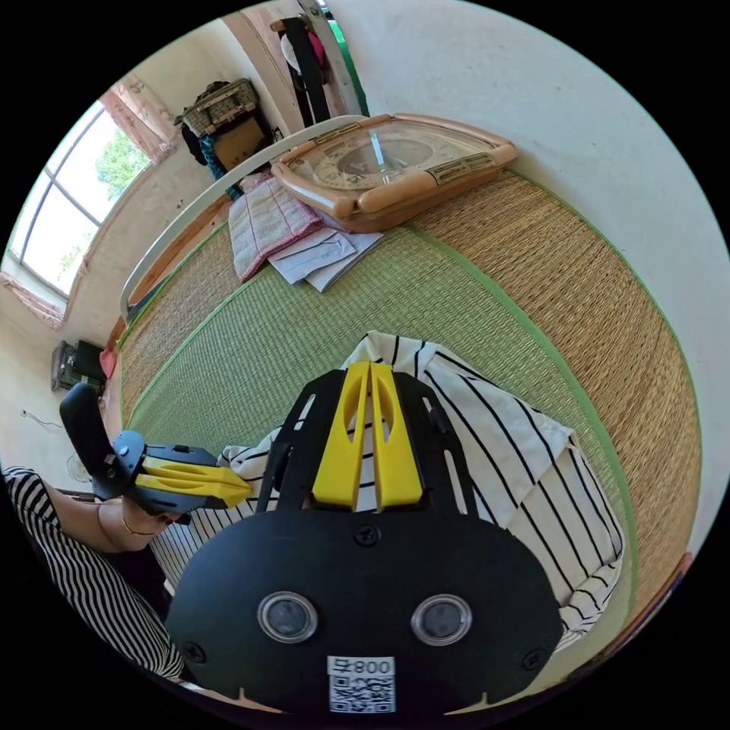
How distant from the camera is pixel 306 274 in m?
0.265

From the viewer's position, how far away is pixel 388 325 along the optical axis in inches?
8.99

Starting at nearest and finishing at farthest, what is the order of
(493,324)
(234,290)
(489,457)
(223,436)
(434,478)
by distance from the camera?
(434,478) < (489,457) < (493,324) < (223,436) < (234,290)

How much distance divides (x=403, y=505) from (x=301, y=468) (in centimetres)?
3.5

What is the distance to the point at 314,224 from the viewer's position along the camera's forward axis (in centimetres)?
28.6

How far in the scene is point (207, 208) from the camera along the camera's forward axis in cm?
146.8

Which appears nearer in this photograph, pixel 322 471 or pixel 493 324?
pixel 322 471

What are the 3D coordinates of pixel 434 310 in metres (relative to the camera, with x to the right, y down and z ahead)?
(0.072, -0.065, 0.220)

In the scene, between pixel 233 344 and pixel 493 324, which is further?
pixel 233 344

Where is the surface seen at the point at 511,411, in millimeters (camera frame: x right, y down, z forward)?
(130, 37, 166)

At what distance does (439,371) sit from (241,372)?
25.0 cm

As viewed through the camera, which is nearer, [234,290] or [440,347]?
[440,347]

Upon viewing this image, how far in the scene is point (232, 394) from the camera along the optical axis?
0.852 ft

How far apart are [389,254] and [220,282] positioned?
12.61 inches

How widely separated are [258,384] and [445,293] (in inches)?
9.97

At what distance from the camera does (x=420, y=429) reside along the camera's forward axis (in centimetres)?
8.0

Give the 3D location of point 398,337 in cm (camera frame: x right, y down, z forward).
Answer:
(3.1, -3.4, 21.3)

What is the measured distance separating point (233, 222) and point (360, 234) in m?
0.338

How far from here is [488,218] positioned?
0.239 meters

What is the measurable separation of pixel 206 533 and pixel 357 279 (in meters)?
0.442

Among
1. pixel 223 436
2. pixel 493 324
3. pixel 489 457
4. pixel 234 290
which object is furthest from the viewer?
pixel 234 290

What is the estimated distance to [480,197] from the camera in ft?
0.825

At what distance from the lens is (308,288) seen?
27.0cm
